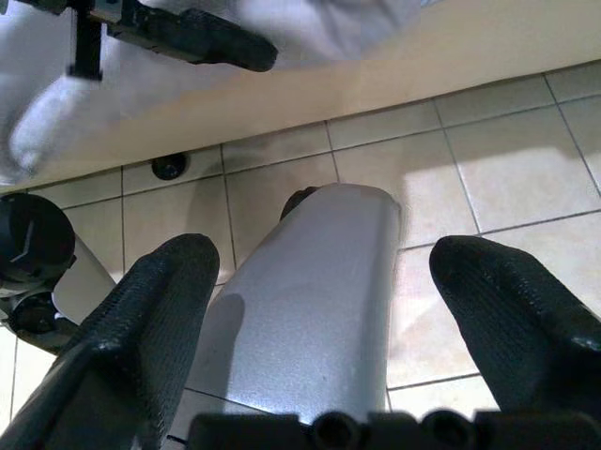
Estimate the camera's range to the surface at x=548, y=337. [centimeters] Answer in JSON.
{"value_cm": 6.1}

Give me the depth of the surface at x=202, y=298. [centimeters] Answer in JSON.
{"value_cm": 9.1}

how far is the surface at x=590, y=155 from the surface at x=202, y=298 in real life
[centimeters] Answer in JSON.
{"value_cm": 74.7}

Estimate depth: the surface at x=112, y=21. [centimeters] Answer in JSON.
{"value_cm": 18.9}

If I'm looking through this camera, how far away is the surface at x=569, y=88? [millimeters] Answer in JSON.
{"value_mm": 658}

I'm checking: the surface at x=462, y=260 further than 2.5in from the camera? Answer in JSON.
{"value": true}

